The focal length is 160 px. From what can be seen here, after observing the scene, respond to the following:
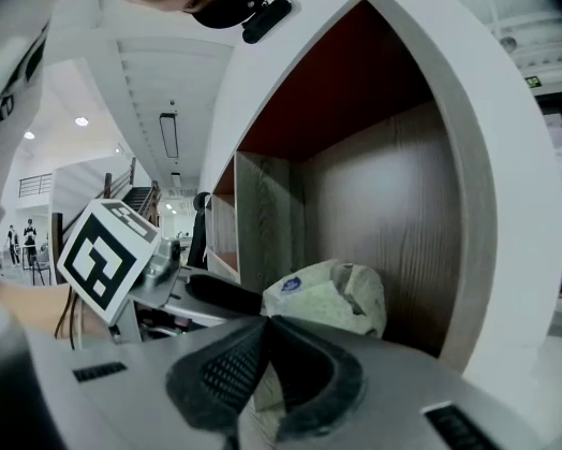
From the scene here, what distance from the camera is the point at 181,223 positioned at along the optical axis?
14.130 feet

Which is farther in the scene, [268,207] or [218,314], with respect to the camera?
[268,207]

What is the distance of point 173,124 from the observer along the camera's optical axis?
1624mm

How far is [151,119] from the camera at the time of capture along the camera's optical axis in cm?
179.8

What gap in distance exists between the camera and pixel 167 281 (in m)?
0.123

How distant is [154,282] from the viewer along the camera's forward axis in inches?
4.19

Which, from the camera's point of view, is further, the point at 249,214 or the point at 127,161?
the point at 127,161

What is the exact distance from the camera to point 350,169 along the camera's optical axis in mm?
221

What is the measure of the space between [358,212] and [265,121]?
6.51 inches

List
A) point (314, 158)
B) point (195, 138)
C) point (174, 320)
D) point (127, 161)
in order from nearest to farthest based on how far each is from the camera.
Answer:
point (174, 320), point (314, 158), point (195, 138), point (127, 161)

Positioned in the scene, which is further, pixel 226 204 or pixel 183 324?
pixel 226 204

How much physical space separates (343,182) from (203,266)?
120.8 centimetres

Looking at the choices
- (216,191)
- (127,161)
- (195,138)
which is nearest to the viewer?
(216,191)

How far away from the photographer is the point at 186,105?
1739 mm

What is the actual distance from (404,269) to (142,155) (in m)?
4.003

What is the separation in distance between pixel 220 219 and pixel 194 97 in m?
2.167

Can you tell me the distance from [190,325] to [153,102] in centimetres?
272.7

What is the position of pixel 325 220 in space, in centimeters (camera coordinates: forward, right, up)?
(26.4, 7.3, 0.7)

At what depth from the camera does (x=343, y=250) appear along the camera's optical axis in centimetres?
23.1

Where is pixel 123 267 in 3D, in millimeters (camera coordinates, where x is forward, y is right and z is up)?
(78, -104, -27)

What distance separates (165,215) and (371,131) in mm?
5278

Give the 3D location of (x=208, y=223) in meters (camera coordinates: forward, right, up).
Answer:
(0.790, -0.373, 0.008)

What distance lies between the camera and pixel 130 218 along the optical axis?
0.112 metres
